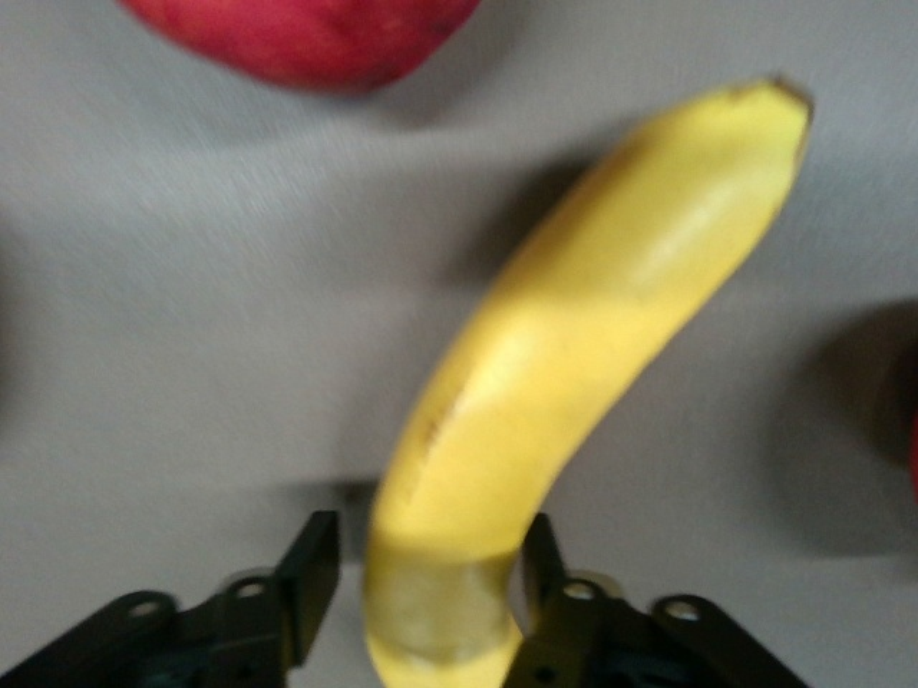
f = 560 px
To line the gripper up with the banana at pixel column 574, row 346, it needs to move thirty-three millimetres right.
